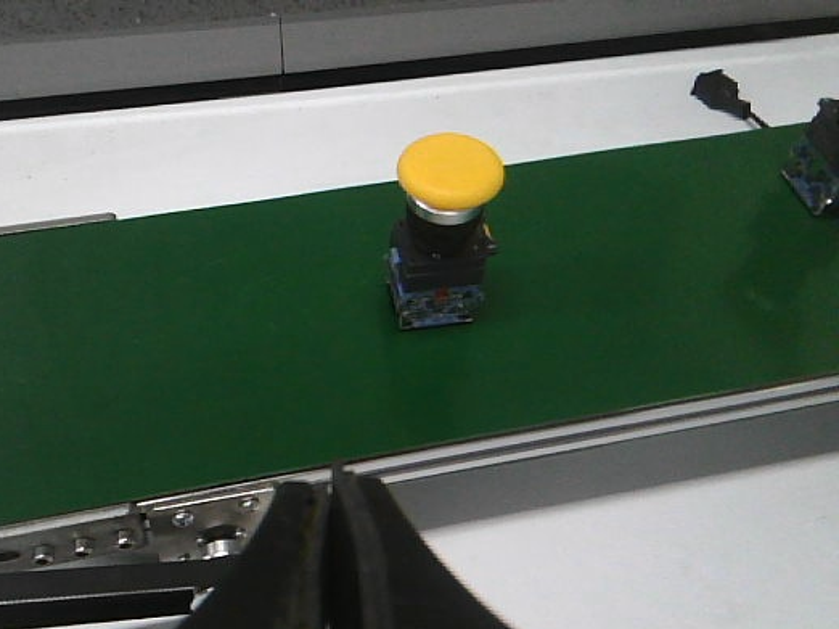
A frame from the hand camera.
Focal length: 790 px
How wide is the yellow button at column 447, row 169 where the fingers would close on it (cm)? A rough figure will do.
4 cm
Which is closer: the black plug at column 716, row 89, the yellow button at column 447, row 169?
the yellow button
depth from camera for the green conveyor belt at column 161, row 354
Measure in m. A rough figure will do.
0.32 m
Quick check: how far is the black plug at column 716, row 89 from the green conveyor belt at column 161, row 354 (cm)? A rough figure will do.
43 cm
